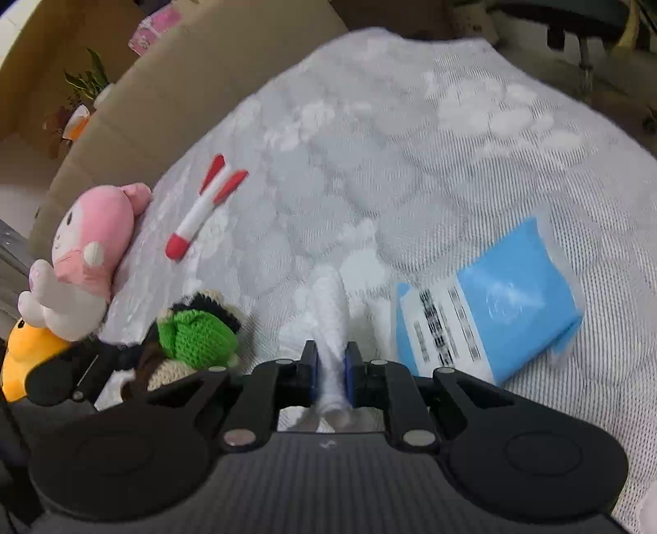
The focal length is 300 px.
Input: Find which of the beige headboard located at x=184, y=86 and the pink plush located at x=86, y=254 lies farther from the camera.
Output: the beige headboard
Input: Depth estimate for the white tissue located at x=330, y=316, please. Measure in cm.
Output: 14.5 cm
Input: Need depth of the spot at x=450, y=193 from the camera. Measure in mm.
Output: 228 mm
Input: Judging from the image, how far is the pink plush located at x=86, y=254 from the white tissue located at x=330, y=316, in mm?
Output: 611 mm
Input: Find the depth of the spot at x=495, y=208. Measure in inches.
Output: 7.8 in
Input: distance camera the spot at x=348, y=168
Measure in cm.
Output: 31.6 cm
